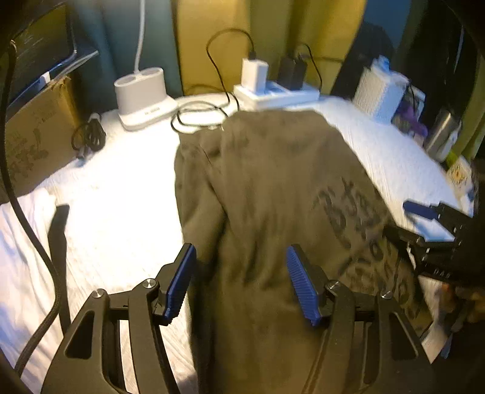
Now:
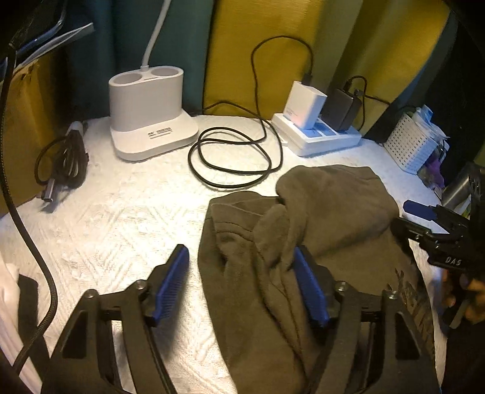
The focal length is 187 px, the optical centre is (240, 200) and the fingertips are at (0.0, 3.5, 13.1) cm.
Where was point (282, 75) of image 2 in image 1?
[234, 58]
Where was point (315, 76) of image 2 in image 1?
[257, 52]
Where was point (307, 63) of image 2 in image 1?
[249, 44]
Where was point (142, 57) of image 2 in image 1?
[134, 65]
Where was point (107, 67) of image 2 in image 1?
[111, 75]
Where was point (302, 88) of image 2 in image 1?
[248, 63]
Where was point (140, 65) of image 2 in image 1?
[133, 71]
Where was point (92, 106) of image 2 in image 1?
[102, 100]
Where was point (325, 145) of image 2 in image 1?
[278, 101]
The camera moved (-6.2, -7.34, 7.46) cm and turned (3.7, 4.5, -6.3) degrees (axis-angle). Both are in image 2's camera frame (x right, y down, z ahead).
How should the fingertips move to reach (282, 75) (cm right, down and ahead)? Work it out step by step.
Match in image 1: (234, 58)
Lens distortion: too large to triangulate
Estimated depth ≈ 20.3 cm
Right of the camera ≈ 5.6 cm
Down from the camera ≈ -16.5 cm
From the fingertips = (right, down, depth) - fingertips = (5.6, -16.5, 20.3) - (0.0, 3.5, 13.1) = (5.6, -20.0, 7.2) cm
Between the fingers? no
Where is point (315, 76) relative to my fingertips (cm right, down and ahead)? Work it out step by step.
Match in image 1: (257, 52)
Lens distortion: too large to triangulate
Estimated depth ≈ 21.4 cm
Right of the camera ≈ 11.0 cm
Down from the camera ≈ -18.3 cm
From the fingertips = (right, down, depth) - fingertips = (11.0, -18.3, 21.4) - (0.0, 3.5, 13.1) = (11.0, -21.8, 8.3) cm
Between the fingers? no
